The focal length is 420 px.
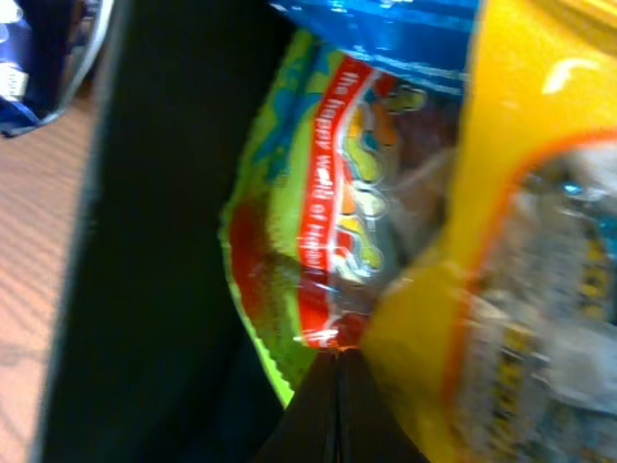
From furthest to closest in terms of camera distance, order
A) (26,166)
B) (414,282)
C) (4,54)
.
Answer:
(26,166) → (4,54) → (414,282)

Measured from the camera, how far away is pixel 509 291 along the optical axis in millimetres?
77

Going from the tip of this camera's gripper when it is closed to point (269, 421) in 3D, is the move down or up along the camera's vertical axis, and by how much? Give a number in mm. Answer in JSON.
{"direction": "down", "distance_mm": 32}

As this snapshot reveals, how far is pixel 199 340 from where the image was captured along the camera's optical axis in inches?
4.60

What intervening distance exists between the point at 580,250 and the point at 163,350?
0.307 feet

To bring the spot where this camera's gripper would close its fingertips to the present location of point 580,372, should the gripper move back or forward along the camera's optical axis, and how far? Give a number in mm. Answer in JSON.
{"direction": "back", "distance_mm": 19}

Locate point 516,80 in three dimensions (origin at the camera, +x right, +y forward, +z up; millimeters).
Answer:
(33, 65, 24)

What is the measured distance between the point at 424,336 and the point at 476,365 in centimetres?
1.1

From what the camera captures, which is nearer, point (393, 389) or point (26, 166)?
point (393, 389)

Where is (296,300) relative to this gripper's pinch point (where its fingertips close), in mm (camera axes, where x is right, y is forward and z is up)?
(-8, 8, 18)

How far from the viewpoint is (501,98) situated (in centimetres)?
6.7

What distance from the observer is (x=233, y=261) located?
105 millimetres

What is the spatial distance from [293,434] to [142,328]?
48 millimetres

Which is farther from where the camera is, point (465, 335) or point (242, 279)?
point (242, 279)

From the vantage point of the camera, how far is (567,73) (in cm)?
6.2

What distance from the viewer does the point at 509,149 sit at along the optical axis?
0.225 ft

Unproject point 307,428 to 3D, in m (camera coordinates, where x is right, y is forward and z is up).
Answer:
(0.000, 0.060, -0.029)

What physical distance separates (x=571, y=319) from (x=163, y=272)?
83 millimetres

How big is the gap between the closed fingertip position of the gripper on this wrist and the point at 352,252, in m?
0.030

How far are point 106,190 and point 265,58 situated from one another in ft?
0.156

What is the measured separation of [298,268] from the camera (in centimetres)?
10.4

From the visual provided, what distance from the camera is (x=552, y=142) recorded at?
6.6 cm

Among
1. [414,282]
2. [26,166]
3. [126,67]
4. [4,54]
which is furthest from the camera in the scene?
[26,166]

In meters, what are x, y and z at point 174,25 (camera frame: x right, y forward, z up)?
(-0.022, 0.068, 0.033)

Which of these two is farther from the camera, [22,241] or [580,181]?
[22,241]

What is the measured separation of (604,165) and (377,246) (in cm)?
4.6

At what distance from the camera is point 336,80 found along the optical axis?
0.095 meters
